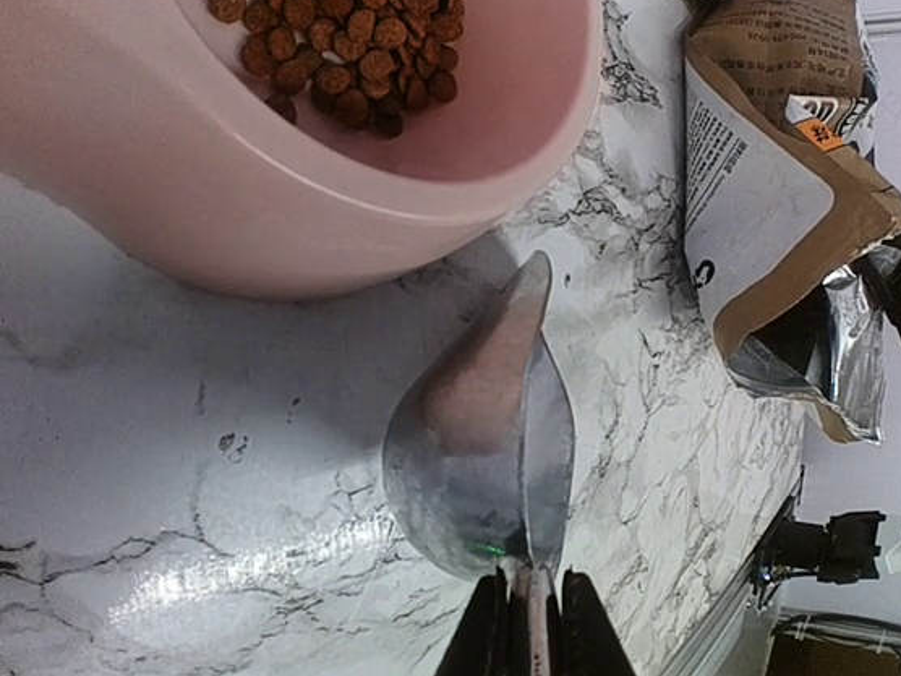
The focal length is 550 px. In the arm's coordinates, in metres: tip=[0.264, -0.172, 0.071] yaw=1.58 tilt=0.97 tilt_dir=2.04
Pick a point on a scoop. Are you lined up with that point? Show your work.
Scoop: pixel (477, 456)
Spot straight below the gripper: (331, 504)
Gap right in the image ≈ -0.001 m
Gap up in the image ≈ 0.027 m
Image right, in the arm's axes = (cos(yaw), sin(yaw)) = (cos(1.58), sin(1.58)) = (-0.009, 1.000)
Image up, in the arm's axes = (-sin(yaw), cos(yaw)) = (-1.000, -0.009)
Move = gap right · image right + gap up · image up = -0.001 · (-0.009, 1.000) + 0.027 · (-1.000, -0.009) = (-0.027, -0.001) m
Goal = tip + move = (0.264, -0.172) + (-0.027, -0.001) = (0.237, -0.173) m
Length of the move = √((-0.027)² + (-0.001)²) = 0.027 m
Lined up (within 0.02 m)? 0.027 ≥ 0.02, so no
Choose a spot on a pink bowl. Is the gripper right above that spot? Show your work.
Pink bowl: pixel (135, 122)
Spot straight below the gripper: (331, 504)
Gap right in the image ≈ -0.056 m
Gap up in the image ≈ 0.083 m
Image right, in the arm's axes = (cos(yaw), sin(yaw)) = (cos(1.58), sin(1.58)) = (-0.009, 1.000)
Image up, in the arm's axes = (-sin(yaw), cos(yaw)) = (-1.000, -0.009)
Move = gap right · image right + gap up · image up = -0.056 · (-0.009, 1.000) + 0.083 · (-1.000, -0.009) = (-0.082, -0.057) m
Goal = tip + move = (0.264, -0.172) + (-0.082, -0.057) = (0.182, -0.229) m
Length of the move = √((-0.082)² + (-0.057)²) = 0.100 m
Lined up (within 0.02 m)? 0.100 ≥ 0.02, so no
